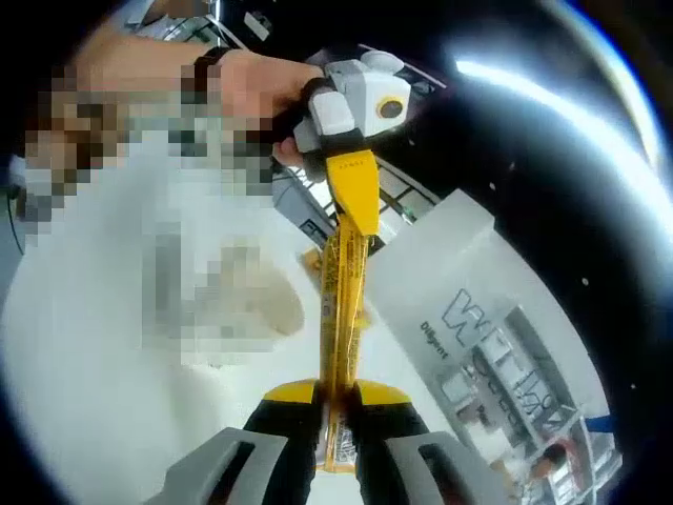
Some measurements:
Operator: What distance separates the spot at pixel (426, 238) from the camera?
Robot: 274.9cm
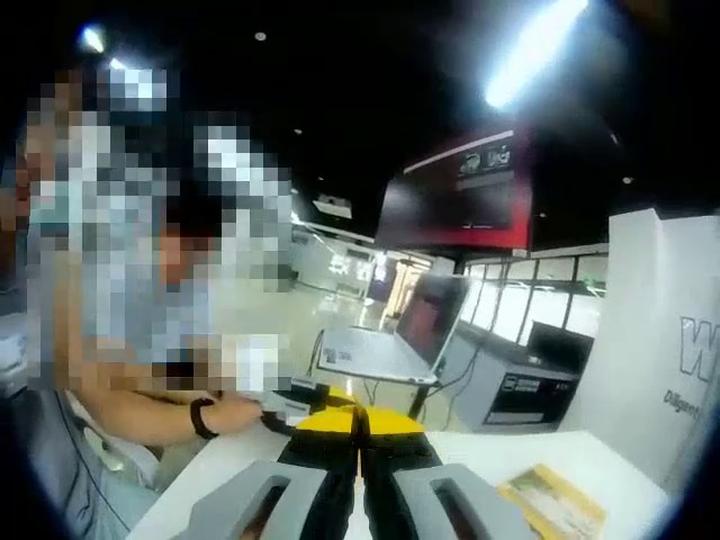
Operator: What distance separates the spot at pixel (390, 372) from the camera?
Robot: 49.3cm
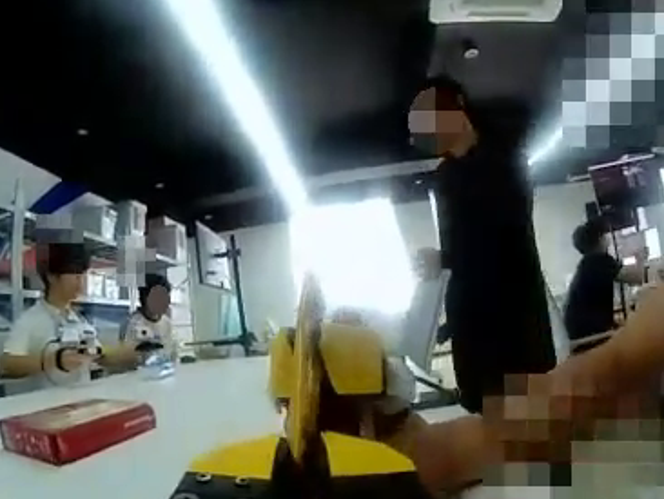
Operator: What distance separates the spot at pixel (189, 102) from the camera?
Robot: 283.3cm
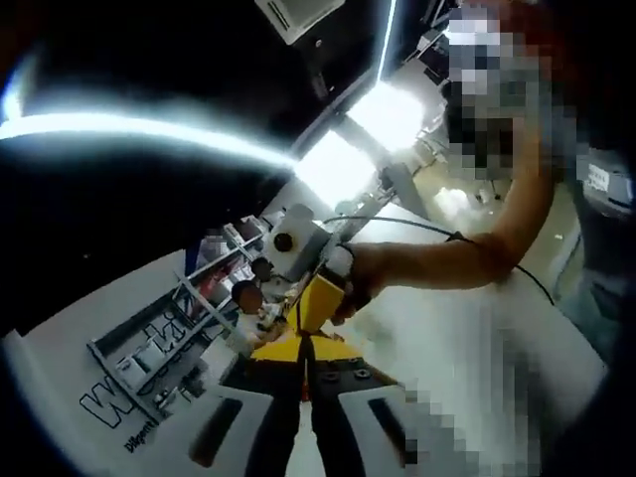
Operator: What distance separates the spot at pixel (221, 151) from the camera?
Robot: 279.6cm
